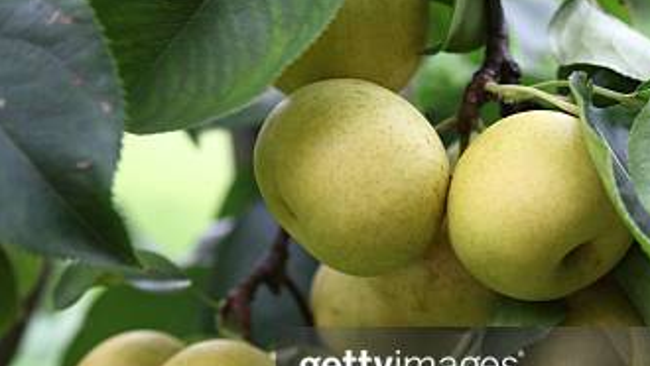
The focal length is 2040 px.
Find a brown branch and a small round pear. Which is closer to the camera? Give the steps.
Brown branch: at (266, 280), depth: about 78.9 cm
Small round pear: at (353, 176), depth: about 64.4 cm
Depths: 64.4 < 78.9
Closer to the camera: small round pear
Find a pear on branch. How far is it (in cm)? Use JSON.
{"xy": [369, 28], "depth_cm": 69.2}
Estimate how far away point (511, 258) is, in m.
0.633
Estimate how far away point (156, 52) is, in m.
0.642
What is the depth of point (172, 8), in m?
0.648
